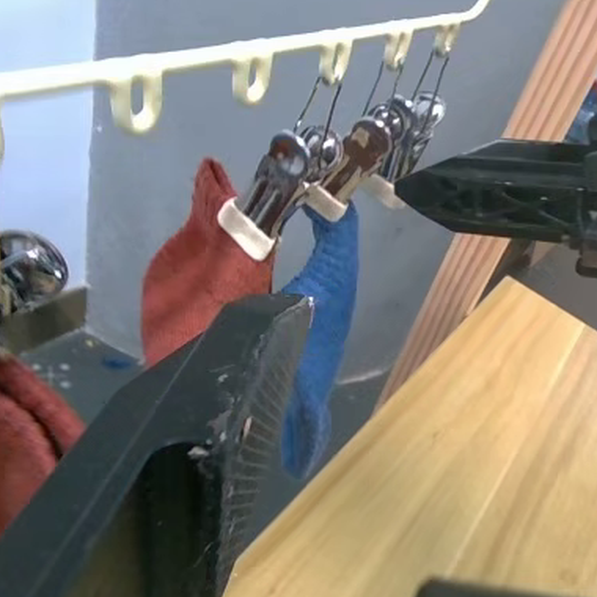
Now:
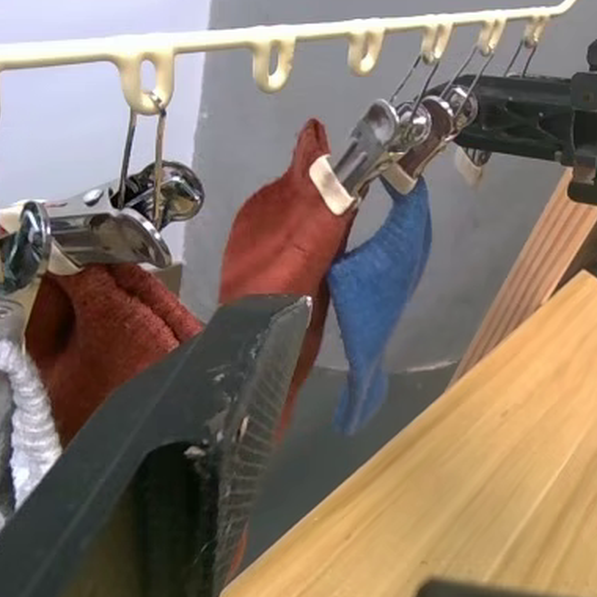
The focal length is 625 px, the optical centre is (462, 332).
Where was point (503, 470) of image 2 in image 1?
[437, 494]
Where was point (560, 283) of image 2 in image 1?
[484, 292]
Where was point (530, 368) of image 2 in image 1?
[459, 383]
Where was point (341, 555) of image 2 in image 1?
out of view
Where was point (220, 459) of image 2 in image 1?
on the gripper
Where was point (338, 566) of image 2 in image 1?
out of view
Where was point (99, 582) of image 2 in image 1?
on the gripper
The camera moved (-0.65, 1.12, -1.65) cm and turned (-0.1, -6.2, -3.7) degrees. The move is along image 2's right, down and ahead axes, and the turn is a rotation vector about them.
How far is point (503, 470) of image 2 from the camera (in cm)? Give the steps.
Same point in image 1: (437, 494)
Lens distortion: small
Corrected for the turn = (437, 494) rotated by (0.1, 6.2, 3.7) degrees = (494, 493)
Disparity in y = 493 - 470 = 23 px
Pixels from centre = 493 - 332 = 161 px
Depth = (focal length * move down - pixels from centre * move ahead) / disparity = (625 * 1.12 - 161 * (-1.65)) / 23 = (700 - (-265.65)) / 23 = 965.65 / 23 = 42.0 cm
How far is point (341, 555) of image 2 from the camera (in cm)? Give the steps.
Same point in image 1: out of view, so can't triangulate
Depth by eye: about 35.3 cm
